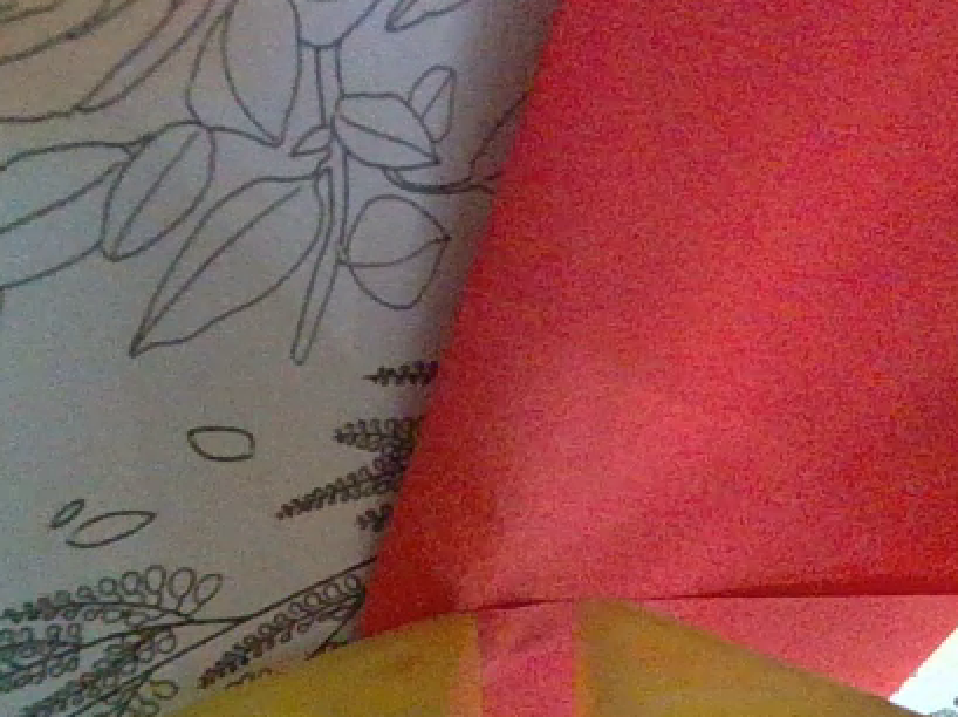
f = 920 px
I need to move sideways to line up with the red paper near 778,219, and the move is 2.6 centimetres right.
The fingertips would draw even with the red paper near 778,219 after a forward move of 2.0 centimetres.
